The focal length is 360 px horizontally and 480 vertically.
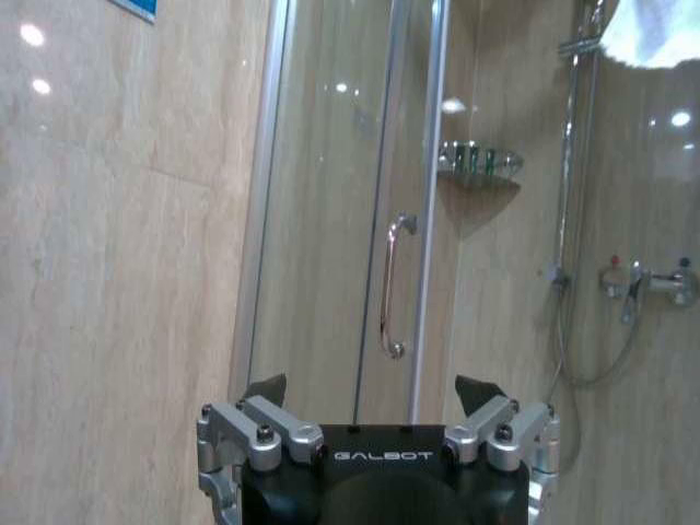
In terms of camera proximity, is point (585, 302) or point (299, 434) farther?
point (585, 302)

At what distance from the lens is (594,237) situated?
103.0 cm

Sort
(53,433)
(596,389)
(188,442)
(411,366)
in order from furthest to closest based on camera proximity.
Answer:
(596,389)
(188,442)
(53,433)
(411,366)

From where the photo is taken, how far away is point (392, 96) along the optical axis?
1.770 feet

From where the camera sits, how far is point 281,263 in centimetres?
77.0

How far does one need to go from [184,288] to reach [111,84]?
0.31 metres

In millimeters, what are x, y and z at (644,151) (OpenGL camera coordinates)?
(792, 233, -965)

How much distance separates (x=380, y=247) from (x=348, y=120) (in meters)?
0.21

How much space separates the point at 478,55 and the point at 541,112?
33.3 cm

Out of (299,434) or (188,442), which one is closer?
(299,434)

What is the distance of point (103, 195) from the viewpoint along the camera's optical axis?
63.4 centimetres

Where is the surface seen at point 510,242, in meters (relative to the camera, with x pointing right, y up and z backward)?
(0.536, 0.061, -1.219)

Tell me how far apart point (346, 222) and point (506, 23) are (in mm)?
1091

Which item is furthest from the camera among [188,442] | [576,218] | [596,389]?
[576,218]

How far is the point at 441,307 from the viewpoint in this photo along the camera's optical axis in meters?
1.31

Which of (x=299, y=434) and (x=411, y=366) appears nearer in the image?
(x=299, y=434)

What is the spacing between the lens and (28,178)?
571 mm

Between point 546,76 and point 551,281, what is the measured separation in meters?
0.54

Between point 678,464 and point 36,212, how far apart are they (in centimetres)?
138.1

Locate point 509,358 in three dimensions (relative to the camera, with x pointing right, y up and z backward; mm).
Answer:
(514, -229, -1174)

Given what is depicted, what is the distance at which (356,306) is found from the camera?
559mm

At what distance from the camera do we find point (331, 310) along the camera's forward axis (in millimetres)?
612

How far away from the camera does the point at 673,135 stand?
0.93 m
